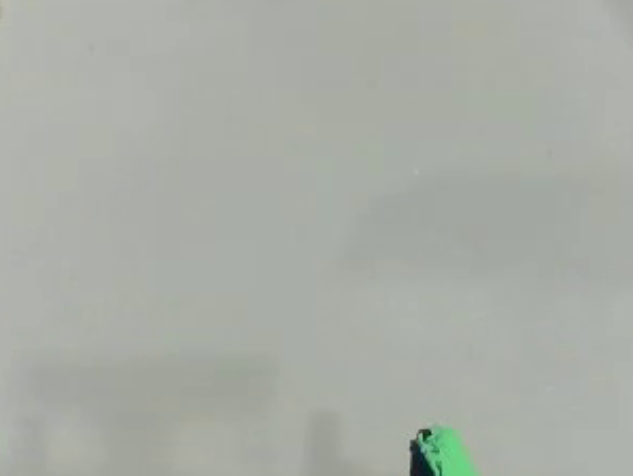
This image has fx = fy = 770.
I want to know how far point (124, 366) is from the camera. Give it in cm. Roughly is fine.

26 centimeters.

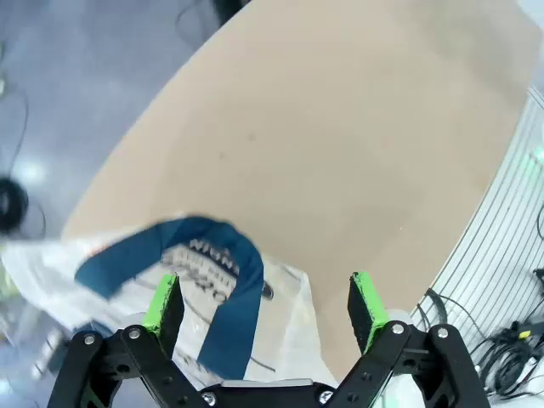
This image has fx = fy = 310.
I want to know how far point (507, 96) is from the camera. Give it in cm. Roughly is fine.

54 centimeters.

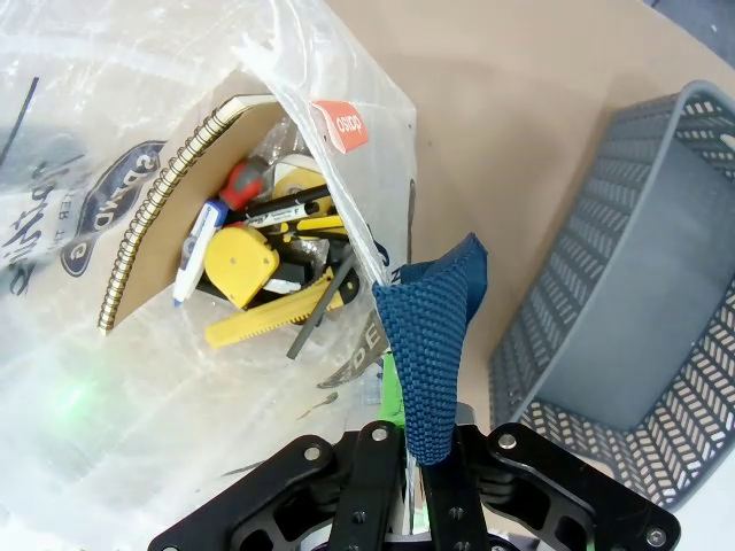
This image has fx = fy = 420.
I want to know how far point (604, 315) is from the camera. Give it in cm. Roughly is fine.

32 centimeters.

